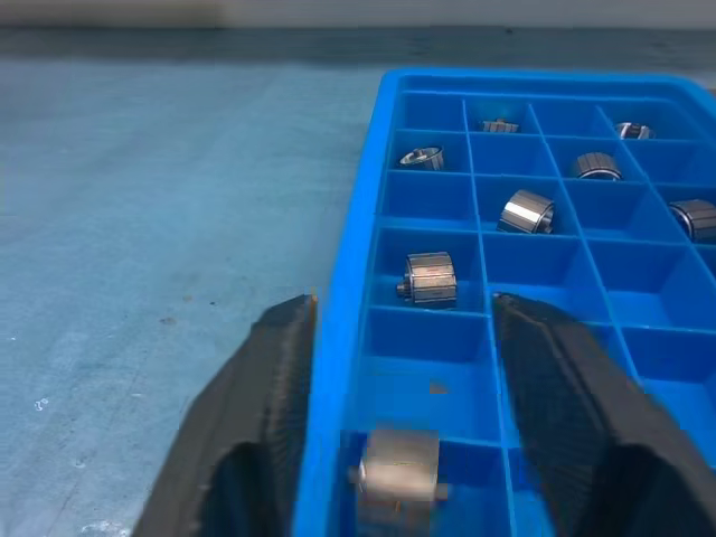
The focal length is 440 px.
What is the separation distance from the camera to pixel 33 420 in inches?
7.64

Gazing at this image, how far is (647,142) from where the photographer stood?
11.60 inches

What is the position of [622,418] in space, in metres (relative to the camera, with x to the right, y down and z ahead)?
(0.037, 0.021, 0.061)

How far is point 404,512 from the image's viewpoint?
0.434 feet

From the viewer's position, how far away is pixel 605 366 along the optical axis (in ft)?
0.23

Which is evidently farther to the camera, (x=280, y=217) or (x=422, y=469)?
(x=280, y=217)

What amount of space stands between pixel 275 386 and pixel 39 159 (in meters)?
0.43

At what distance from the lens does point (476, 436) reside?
7.04 inches

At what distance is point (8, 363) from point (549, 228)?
29.7cm

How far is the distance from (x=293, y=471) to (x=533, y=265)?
0.19m

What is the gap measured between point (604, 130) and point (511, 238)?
0.17 m

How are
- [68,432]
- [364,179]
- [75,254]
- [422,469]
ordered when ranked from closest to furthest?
1. [422,469]
2. [68,432]
3. [364,179]
4. [75,254]

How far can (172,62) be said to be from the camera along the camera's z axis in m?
0.56

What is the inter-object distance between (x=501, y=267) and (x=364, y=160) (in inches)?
3.85

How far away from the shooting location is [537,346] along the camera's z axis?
3.12 inches

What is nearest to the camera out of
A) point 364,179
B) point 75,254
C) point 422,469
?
point 422,469

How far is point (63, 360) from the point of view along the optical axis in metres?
0.22

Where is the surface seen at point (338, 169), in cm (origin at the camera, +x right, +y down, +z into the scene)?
(-1.7, -7.9, 34.8)

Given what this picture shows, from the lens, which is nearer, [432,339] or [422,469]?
[422,469]

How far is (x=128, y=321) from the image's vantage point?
236 mm

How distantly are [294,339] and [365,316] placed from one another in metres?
0.10

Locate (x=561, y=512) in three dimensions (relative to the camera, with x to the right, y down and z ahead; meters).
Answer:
(0.032, 0.040, 0.070)

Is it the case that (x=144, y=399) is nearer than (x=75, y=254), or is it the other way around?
(x=144, y=399)
